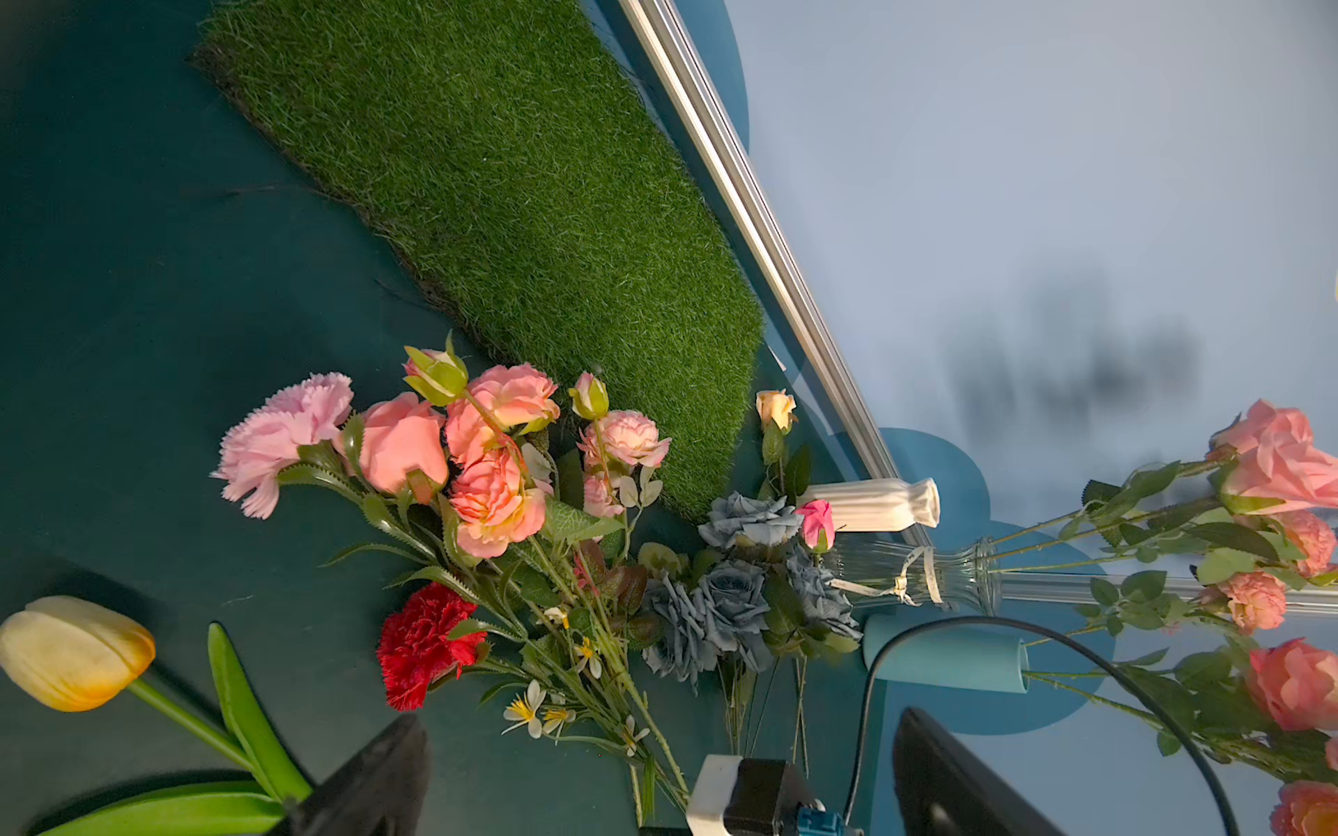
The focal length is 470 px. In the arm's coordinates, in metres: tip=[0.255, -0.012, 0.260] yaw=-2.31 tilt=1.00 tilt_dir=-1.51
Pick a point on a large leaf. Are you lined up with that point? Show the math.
Large leaf: at (276, 770)
Where the gripper would land if it went straight down: (336, 605)
Error right in the image ≈ -0.018 m
Error up in the image ≈ -0.075 m
Image right, in the arm's axes = (cos(yaw), sin(yaw)) = (cos(-2.31), sin(-2.31)) = (-0.674, -0.739)
Image up, in the arm's axes = (-sin(yaw), cos(yaw)) = (0.739, -0.674)
Move = error right × image right + error up × image up = -0.018 × (-0.674, -0.739) + (-0.075) × (0.739, -0.674) = (-0.043, 0.064) m
Goal = tip + move = (0.255, -0.012) + (-0.043, 0.064) = (0.212, 0.052) m
Length of the move = √((-0.043)² + 0.064²) = 0.077 m
Lined up (within 0.02 m)? 0.077 ≥ 0.02, so no
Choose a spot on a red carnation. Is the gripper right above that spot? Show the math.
Red carnation: at (415, 651)
Where the gripper would land if it went straight down: (336, 605)
Error right in the image ≈ 0.026 m
Error up in the image ≈ -0.020 m
Image right, in the arm's axes = (cos(yaw), sin(yaw)) = (cos(-2.31), sin(-2.31)) = (-0.674, -0.739)
Image up, in the arm's axes = (-sin(yaw), cos(yaw)) = (0.739, -0.674)
Move = error right × image right + error up × image up = 0.026 × (-0.674, -0.739) + (-0.020) × (0.739, -0.674) = (-0.032, -0.006) m
Goal = tip + move = (0.255, -0.012) + (-0.032, -0.006) = (0.223, -0.018) m
Length of the move = √((-0.032)² + (-0.006)²) = 0.033 m
Lined up (within 0.02 m)? 0.033 ≥ 0.02, so no
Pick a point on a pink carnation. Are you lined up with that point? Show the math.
Pink carnation: at (304, 413)
Where the gripper would land if it went straight down: (336, 605)
Error right in the image ≈ -0.033 m
Error up in the image ≈ 0.088 m
Image right, in the arm's axes = (cos(yaw), sin(yaw)) = (cos(-2.31), sin(-2.31)) = (-0.674, -0.739)
Image up, in the arm's axes = (-sin(yaw), cos(yaw)) = (0.739, -0.674)
Move = error right × image right + error up × image up = -0.033 × (-0.674, -0.739) + 0.088 × (0.739, -0.674) = (0.087, -0.035) m
Goal = tip + move = (0.255, -0.012) + (0.087, -0.035) = (0.342, -0.047) m
Length of the move = √(0.087² + (-0.035)²) = 0.094 m
Lined up (within 0.02 m)? 0.094 ≥ 0.02, so no
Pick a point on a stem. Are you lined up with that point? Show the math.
Stem: at (220, 741)
Where the gripper would land if it went straight down: (336, 605)
Error right in the image ≈ -0.041 m
Error up in the image ≈ -0.054 m
Image right, in the arm's axes = (cos(yaw), sin(yaw)) = (cos(-2.31), sin(-2.31)) = (-0.674, -0.739)
Image up, in the arm's axes = (-sin(yaw), cos(yaw)) = (0.739, -0.674)
Move = error right × image right + error up × image up = -0.041 × (-0.674, -0.739) + (-0.054) × (0.739, -0.674) = (-0.012, 0.067) m
Goal = tip + move = (0.255, -0.012) + (-0.012, 0.067) = (0.243, 0.055) m
Length of the move = √((-0.012)² + 0.067²) = 0.068 m
Lined up (within 0.02 m)? 0.068 ≥ 0.02, so no
